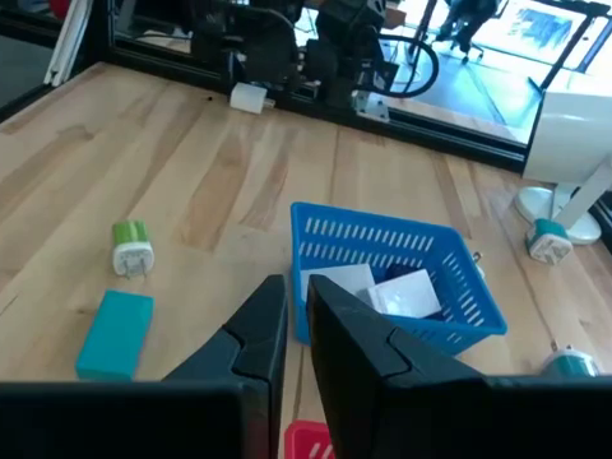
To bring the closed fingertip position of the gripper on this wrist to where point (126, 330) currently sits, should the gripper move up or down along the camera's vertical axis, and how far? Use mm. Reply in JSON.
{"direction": "down", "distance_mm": 51}

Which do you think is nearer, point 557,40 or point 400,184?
point 400,184

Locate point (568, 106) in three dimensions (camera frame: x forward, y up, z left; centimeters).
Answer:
(47.8, 13.5, -28.5)

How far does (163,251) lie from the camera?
1.138 feet

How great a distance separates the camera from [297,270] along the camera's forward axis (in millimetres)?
295

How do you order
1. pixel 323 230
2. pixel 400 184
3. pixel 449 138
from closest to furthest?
pixel 323 230, pixel 400 184, pixel 449 138

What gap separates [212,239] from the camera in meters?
0.37

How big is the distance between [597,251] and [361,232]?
1.116 feet

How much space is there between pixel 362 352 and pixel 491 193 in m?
0.57

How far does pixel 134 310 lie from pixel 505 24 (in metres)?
4.21

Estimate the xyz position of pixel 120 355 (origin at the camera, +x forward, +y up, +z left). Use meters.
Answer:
(0.255, -0.080, 0.119)

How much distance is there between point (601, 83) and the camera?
3.70 meters

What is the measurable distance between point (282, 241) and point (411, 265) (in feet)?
0.40

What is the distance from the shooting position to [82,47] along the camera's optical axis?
553 mm

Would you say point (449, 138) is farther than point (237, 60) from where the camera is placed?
Yes

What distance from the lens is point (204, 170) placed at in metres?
0.45

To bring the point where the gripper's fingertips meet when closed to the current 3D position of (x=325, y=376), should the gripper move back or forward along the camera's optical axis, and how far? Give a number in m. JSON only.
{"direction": "back", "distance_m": 0.019}

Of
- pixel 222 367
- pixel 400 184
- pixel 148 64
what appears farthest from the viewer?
pixel 148 64

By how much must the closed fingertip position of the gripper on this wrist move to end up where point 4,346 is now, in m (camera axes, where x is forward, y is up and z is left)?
(0.139, -0.058, 0.194)

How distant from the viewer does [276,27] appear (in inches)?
18.98

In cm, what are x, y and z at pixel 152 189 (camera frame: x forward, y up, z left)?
(40.4, 4.0, 15.5)

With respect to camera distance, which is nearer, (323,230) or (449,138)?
(323,230)

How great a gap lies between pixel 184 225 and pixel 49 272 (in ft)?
0.40

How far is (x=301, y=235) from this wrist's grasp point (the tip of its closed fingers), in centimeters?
25.6

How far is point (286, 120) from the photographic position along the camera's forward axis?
59.5 centimetres

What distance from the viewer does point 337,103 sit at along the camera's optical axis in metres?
0.61

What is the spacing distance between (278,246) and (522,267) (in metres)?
0.27
